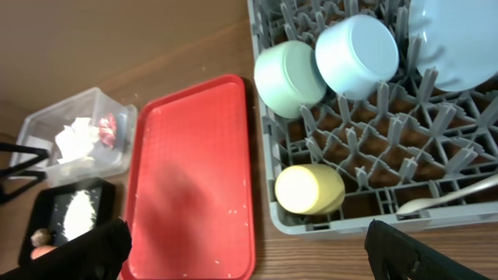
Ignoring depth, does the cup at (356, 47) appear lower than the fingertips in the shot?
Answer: Nope
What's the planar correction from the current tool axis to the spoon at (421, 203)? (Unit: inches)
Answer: 8.3 to the right; 5.0 down
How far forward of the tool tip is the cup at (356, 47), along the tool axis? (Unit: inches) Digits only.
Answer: 10.6
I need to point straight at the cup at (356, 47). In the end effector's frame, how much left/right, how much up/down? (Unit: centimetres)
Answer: 13.9 to the right; 4.4 up
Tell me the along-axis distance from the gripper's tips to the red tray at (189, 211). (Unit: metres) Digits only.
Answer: 0.313
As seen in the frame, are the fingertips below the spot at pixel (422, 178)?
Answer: Yep
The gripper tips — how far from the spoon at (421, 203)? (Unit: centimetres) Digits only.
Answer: 30.2
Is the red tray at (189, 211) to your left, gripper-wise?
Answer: Yep
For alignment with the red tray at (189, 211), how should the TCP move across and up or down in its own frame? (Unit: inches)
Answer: 4.4 to the left; 10.1 down
